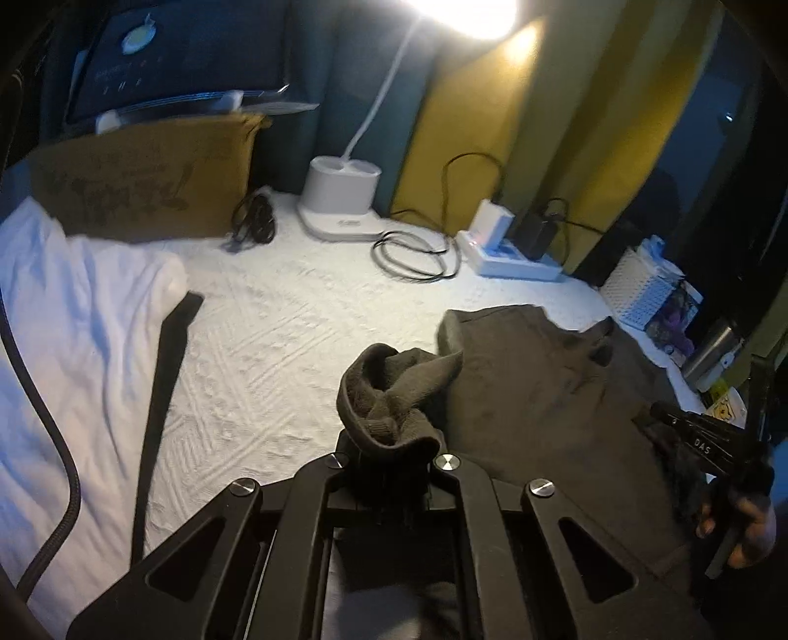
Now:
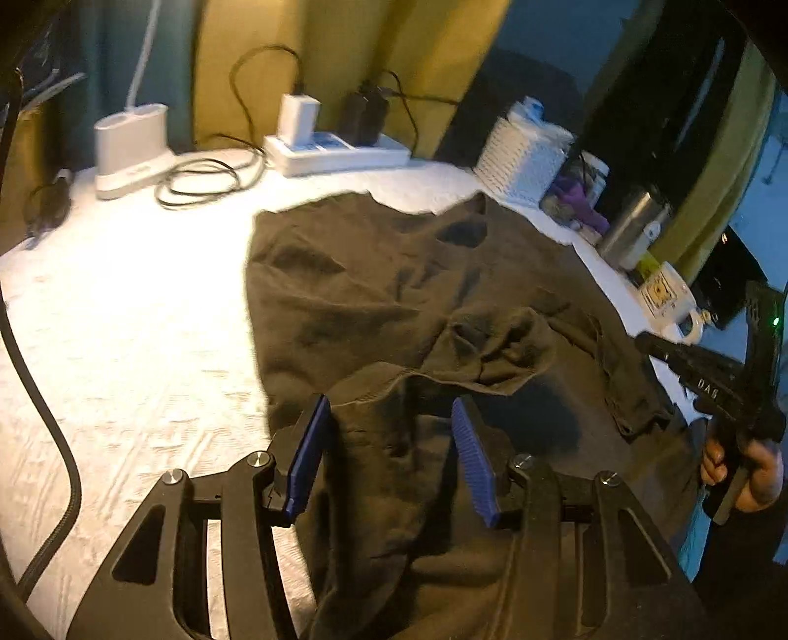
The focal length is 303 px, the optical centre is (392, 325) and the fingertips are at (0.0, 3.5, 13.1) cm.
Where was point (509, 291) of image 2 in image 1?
[622, 404]
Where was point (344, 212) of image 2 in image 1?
[528, 323]
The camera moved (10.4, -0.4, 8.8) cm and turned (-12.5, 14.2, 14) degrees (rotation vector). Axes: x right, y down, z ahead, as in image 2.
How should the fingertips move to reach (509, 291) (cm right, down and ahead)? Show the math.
Same point in image 1: (622, 404)
Lens distortion: too large to triangulate
Depth: about 26.8 cm
Right of the camera: about 11.0 cm
Down from the camera: about -3.3 cm
From the fingertips = (right, down, depth) - fingertips = (11.0, -3.3, 26.8) - (0.0, 3.5, 13.1) = (11.0, -6.8, 13.7) cm
Between the fingers? no
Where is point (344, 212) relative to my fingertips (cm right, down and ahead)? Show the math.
Same point in image 1: (528, 323)
Lens distortion: too large to triangulate
Depth: about 25.6 cm
Right of the camera: about -4.3 cm
Down from the camera: about -10.2 cm
From the fingertips = (right, down, depth) - fingertips = (-4.3, -10.2, 25.6) - (0.0, 3.5, 13.1) = (-4.3, -13.7, 12.5) cm
Between the fingers? no
